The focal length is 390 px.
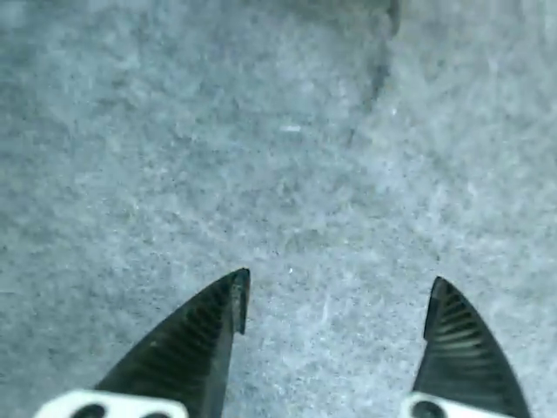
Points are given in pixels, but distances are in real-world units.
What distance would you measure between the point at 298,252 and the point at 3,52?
0.130 metres

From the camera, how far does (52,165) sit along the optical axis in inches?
5.83

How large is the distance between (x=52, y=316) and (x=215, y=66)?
0.120m

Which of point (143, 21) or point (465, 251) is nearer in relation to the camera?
point (143, 21)

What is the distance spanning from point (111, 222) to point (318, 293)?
3.42 inches

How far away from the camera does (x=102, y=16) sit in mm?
137

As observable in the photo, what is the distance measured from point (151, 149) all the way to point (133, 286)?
0.184 ft

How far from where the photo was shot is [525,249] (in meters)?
0.159

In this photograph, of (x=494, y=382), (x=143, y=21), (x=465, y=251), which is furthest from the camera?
(x=465, y=251)

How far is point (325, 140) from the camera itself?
0.148m

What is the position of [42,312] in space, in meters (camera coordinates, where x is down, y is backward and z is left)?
(0.042, -0.161, 0.101)

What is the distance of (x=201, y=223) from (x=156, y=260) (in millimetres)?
24

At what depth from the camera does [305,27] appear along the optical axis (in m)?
0.139

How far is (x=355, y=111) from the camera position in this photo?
145 millimetres

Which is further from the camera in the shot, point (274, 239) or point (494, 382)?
point (274, 239)

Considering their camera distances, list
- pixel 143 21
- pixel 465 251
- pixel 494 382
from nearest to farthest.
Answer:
pixel 494 382, pixel 143 21, pixel 465 251

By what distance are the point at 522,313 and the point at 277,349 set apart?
0.104 meters

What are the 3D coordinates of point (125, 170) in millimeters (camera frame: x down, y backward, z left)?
(-15, -149, 62)

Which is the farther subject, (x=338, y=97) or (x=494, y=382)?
(x=338, y=97)

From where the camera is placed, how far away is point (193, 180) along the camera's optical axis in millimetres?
150

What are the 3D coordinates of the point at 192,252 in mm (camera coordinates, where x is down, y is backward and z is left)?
(17, -157, 38)

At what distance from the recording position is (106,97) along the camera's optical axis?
0.143 meters

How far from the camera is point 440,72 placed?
143 millimetres
